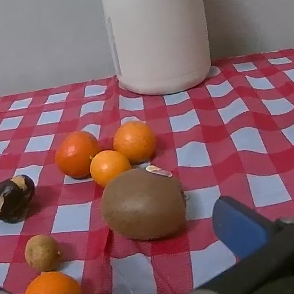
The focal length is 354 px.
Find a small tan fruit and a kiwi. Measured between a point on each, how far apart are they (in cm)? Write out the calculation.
Small tan fruit: pixel (42, 252), depth ~ 21.1 cm
Kiwi: pixel (143, 203), depth ~ 22.0 cm
Offset across the image ~ 7.2 cm
Depth offset = 22.0 - 21.1 = 0.9 cm
Straight-line distance = sqrt(offset across the image**2 + depth offset**2) = sqrt(7.2**2 + 0.9**2) = 7.3 cm
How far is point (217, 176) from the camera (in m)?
0.275
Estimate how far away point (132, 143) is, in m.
0.307
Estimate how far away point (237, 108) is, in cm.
35.4
